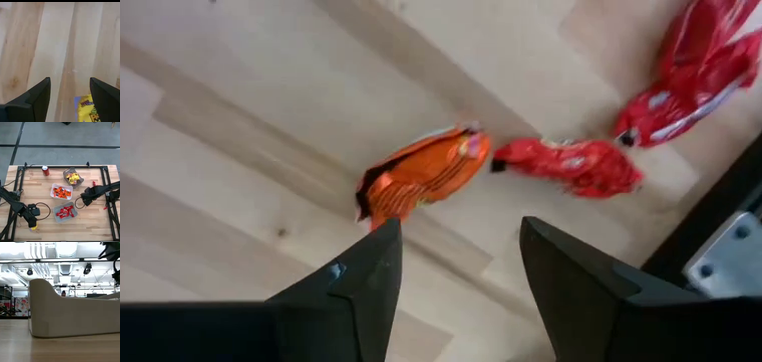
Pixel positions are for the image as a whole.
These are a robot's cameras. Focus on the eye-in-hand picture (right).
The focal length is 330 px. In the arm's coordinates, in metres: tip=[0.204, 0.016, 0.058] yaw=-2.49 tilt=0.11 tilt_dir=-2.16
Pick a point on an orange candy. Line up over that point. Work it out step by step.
Orange candy: at (420, 176)
Spot straight below the gripper: (450, 185)
Error right in the image ≈ -0.014 m
Error up in the image ≈ 0.005 m
Image right, in the arm's axes = (cos(yaw), sin(yaw)) = (cos(-2.49), sin(-2.49)) = (-0.795, -0.606)
Image up, in the arm's axes = (-sin(yaw), cos(yaw)) = (0.606, -0.795)
Move = error right × image right + error up × image up = -0.014 × (-0.795, -0.606) + 0.005 × (0.606, -0.795) = (0.014, 0.005) m
Goal = tip + move = (0.204, 0.016) + (0.014, 0.005) = (0.218, 0.021) m
Length of the move = √(0.014² + 0.005²) = 0.015 m
Already lined up (within 0.02 m)? 0.015 < 0.02, so yes
